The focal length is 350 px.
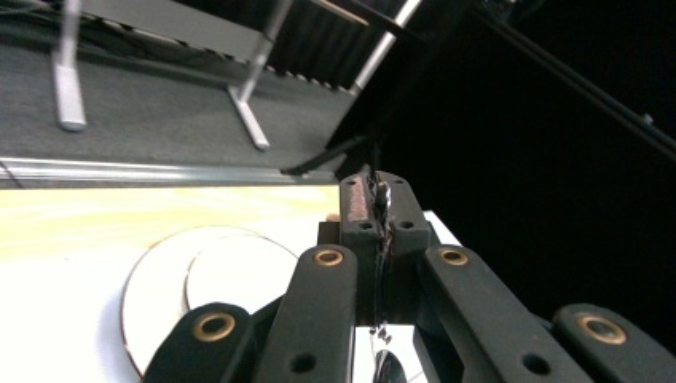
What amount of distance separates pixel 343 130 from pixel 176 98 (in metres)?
0.80

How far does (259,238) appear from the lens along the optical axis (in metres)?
0.31

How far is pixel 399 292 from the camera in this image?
8.5 centimetres

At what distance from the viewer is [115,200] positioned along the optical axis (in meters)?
0.37

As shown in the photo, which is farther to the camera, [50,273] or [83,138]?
[83,138]

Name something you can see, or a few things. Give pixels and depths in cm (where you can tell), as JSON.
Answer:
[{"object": "thin handle", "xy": [383, 197]}, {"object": "saucer", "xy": [147, 294], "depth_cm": 27.4}]

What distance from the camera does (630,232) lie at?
3.095 ft

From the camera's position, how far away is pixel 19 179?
0.96m

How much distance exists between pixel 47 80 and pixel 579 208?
1.88m

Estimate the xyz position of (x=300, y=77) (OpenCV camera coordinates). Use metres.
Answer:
(-0.274, -0.837, 2.529)

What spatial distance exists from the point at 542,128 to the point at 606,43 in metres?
0.32

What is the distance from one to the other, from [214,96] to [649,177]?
69.88 inches

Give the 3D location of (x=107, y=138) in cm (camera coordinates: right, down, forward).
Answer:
(-82.6, -19.3, 123.2)

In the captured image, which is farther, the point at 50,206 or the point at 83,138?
the point at 83,138

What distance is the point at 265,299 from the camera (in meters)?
0.32

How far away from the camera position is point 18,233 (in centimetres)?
29.9

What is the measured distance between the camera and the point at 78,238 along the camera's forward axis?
32.3 centimetres

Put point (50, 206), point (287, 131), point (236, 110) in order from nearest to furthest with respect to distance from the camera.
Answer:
1. point (50, 206)
2. point (236, 110)
3. point (287, 131)
